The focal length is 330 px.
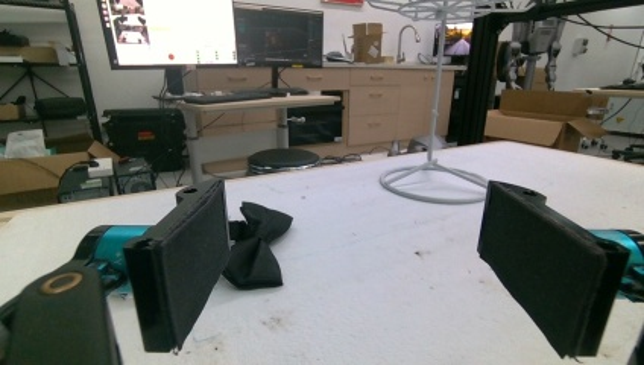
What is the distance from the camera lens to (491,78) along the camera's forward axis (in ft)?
4.681

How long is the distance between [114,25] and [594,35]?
15.382 ft

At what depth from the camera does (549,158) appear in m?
0.547

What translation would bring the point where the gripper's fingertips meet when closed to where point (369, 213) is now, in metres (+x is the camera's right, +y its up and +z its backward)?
(0.038, -0.024, -0.221)

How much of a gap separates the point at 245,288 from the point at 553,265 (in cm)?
18.4

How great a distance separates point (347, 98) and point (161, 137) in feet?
5.059

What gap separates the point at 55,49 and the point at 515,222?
3.045m

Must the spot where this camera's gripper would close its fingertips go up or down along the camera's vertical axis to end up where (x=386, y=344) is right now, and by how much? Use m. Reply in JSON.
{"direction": "down", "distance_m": 0.078}

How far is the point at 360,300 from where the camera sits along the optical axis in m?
0.207

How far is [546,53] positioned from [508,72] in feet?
1.573

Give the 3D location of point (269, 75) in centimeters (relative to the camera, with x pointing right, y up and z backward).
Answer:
(-40.7, 82.7, -253.9)

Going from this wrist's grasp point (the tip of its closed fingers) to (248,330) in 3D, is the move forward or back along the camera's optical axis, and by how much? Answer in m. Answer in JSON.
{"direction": "forward", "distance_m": 0.068}

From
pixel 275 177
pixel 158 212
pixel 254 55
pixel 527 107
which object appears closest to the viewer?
pixel 158 212

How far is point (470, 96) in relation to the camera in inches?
58.16

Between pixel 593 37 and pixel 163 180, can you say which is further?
pixel 593 37

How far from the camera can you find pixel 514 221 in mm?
86

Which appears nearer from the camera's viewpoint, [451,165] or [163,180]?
[451,165]

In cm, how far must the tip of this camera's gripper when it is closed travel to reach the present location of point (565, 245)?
6.2

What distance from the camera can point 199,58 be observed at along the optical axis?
1624 mm

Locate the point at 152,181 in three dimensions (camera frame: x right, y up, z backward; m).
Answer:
(-0.795, 0.005, -1.539)

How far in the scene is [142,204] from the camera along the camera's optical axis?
353 mm

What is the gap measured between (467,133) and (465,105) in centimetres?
12.5

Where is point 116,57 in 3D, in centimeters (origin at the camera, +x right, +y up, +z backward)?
(-87.3, 53.2, -138.6)

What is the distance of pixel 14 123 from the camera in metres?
2.243

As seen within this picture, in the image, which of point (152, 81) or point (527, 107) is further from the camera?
point (152, 81)

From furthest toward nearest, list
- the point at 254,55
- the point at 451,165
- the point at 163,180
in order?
the point at 163,180
the point at 254,55
the point at 451,165

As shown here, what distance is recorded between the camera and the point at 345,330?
7.18 inches
